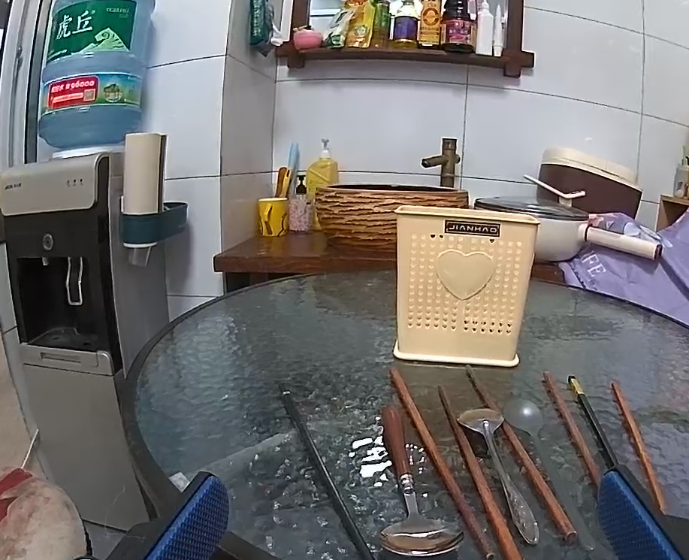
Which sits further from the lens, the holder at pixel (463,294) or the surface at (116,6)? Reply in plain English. Farther: the surface at (116,6)
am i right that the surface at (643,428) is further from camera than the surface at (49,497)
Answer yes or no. No
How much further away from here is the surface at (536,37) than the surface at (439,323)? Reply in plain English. That's about 77 cm.
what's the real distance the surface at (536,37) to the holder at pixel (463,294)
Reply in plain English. Close to 122 cm.
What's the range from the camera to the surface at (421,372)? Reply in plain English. Somewhere near 45 cm.
